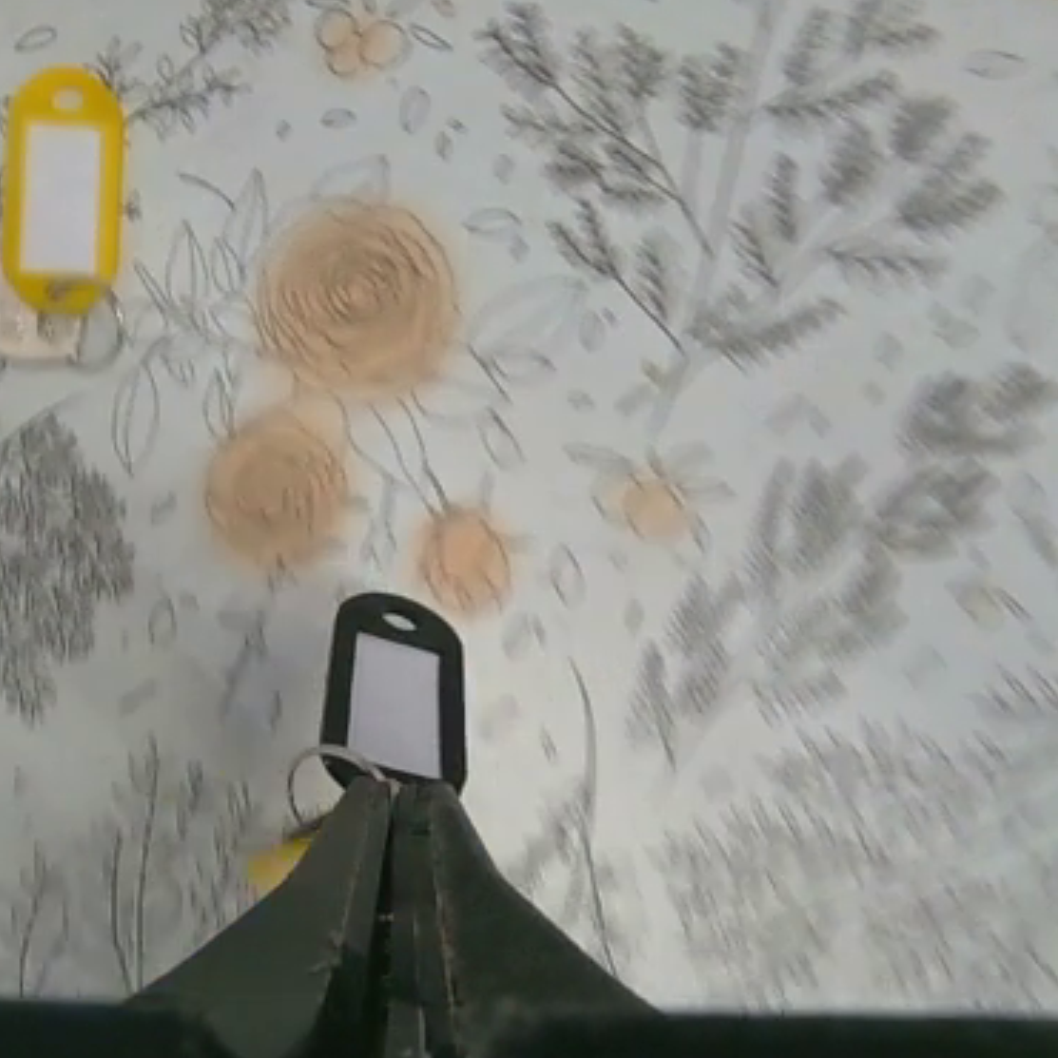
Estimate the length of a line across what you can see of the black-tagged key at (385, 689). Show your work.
True size: about 2.1 cm
Endpoints: (326, 685), (463, 695)
Apparent size = sqrt((463 - 326)^2 + (695 - 685)^2) = 137 px
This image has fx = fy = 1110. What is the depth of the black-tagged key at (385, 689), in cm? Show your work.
Depth = focal length * true size / apparent size = 1110 * 2.1 / 137 = 17.0 cm
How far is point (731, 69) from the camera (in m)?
0.22
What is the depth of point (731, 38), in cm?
21.9
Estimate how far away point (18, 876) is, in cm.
21.3
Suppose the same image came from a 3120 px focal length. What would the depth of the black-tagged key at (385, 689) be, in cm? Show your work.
Depth = focal length * true size / apparent size = 3120 * 2.1 / 137 = 47.8 cm
